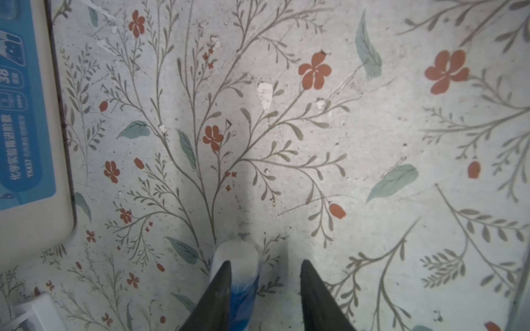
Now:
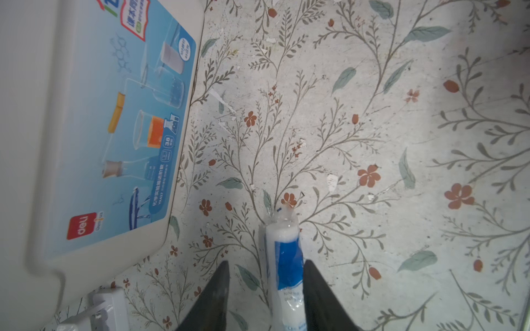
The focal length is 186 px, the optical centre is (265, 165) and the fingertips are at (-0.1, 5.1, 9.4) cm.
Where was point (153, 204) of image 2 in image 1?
[12, 178]
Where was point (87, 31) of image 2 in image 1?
out of view
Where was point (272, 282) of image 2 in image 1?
[211, 248]
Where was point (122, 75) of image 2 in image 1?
out of view
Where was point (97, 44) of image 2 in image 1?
out of view
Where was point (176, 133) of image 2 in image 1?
[25, 64]
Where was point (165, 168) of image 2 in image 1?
[19, 121]
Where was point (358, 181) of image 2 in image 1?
[300, 84]
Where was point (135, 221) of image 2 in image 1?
out of view
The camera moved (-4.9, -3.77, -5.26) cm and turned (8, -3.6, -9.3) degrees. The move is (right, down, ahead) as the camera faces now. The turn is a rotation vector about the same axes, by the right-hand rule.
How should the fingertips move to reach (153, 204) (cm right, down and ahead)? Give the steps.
In image 1: (12, 178)
Lens distortion: small
Corrected for the turn = (12, 178) rotated by (-8, 3.6, 9.3) degrees = (41, 165)
Parallax in x = 41 - 153 = -112 px
Pixels from centre = 41 - 265 = -224 px
Depth = (focal length * move right - pixels from centre * move ahead) / parallax = (186 * (-4.9) - (-224) * (-5.26)) / (-112) = (-911.4 - 1178.24) / (-112) = -2089.64 / (-112) = 18.7 cm
Right of the camera ~ -11.3 cm
Down from the camera ~ 3.7 cm
From the fingertips = (right, down, depth) - fingertips = (-11.3, 3.7, 18.7) - (-0.1, 5.1, 9.4) = (-11.2, -1.4, 9.3) cm
If I closed now, would that point be between the fingertips? no
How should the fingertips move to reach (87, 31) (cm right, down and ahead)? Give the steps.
In image 1: out of view, so can't triangulate
Estimated depth ~ 10.9 cm
Right of the camera ~ -10.5 cm
Down from the camera ~ -7.4 cm
From the fingertips = (right, down, depth) - fingertips = (-10.5, -7.4, 10.9) - (-0.1, 5.1, 9.4) = (-10.4, -12.5, 1.5) cm
If I closed now, would that point be between the fingertips? no
